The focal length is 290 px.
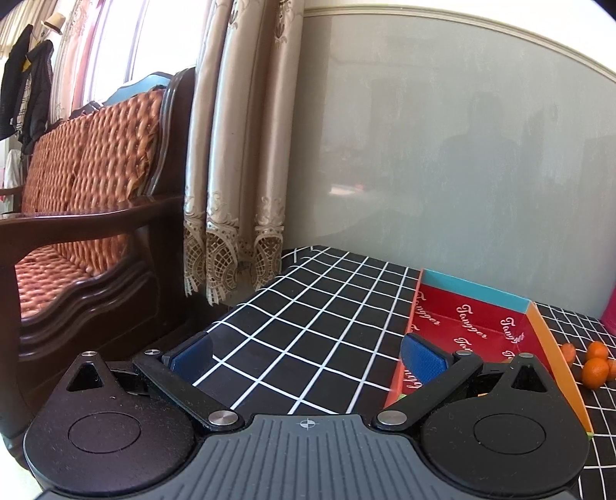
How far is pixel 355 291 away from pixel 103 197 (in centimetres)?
67.4

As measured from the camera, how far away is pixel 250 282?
0.633 meters

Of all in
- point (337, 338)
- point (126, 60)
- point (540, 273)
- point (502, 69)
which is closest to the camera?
point (337, 338)

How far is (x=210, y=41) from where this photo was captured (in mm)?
408

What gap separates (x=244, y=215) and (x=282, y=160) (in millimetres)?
134

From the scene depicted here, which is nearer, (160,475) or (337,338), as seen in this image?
(160,475)

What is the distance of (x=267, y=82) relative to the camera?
0.482 metres

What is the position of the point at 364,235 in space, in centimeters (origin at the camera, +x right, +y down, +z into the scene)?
(11.5, -6.3, 58.8)

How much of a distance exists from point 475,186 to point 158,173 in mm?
663

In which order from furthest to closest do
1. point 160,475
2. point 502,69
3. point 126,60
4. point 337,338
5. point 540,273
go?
point 126,60
point 540,273
point 502,69
point 337,338
point 160,475

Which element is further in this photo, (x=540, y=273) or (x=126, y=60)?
(x=126, y=60)

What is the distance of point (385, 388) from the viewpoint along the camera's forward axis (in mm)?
229

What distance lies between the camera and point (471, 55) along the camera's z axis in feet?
1.245

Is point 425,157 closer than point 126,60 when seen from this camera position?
Yes

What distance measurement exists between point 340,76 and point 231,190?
1.080 feet

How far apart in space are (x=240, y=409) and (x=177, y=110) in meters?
0.618

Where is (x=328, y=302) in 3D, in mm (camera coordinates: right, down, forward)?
(25, 46, 365)

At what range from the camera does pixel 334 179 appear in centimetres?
57.9

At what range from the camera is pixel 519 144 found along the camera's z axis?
402 mm

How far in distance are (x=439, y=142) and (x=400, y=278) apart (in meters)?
0.273

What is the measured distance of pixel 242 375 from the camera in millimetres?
227

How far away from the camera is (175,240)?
0.602 metres

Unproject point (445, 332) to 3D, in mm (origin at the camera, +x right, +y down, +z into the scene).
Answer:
(167, 81, 316)
